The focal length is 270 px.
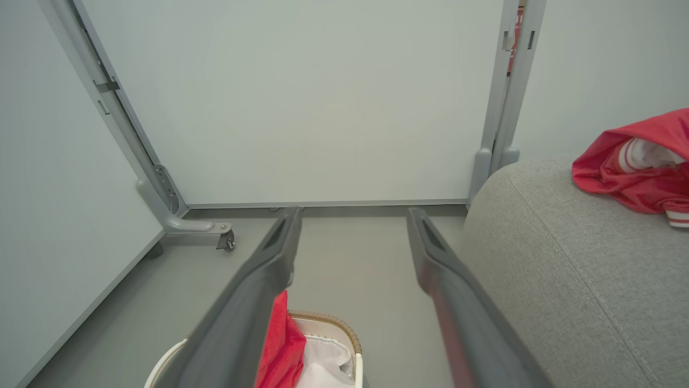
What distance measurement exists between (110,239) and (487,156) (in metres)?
0.97

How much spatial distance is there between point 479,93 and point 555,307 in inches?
19.95

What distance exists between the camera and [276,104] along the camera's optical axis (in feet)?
2.22

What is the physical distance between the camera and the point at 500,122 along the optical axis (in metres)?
0.64

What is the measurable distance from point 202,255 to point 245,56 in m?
0.58

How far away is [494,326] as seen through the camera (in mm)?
61

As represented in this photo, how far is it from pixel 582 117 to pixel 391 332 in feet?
2.17

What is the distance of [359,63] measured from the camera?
0.60 metres

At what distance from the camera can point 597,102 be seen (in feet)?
1.91

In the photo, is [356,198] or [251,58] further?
[356,198]

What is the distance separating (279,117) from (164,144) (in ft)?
1.26

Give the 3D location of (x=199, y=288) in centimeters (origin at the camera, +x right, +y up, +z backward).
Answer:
(-38.8, -25.6, -70.0)

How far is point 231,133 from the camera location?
2.422 ft

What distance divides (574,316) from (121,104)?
102.1cm

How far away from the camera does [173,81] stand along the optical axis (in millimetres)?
671

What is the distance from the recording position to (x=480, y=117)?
0.64m

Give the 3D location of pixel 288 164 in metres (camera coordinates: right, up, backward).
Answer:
(-0.161, 0.084, -0.771)

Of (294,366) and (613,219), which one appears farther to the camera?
(294,366)

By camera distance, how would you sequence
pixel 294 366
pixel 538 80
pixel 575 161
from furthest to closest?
pixel 538 80, pixel 294 366, pixel 575 161

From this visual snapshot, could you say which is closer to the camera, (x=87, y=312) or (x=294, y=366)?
(x=294, y=366)

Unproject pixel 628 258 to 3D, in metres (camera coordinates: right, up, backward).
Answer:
(0.264, -0.061, -0.233)

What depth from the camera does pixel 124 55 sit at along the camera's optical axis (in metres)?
0.64

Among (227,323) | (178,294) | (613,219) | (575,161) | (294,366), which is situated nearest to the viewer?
(227,323)
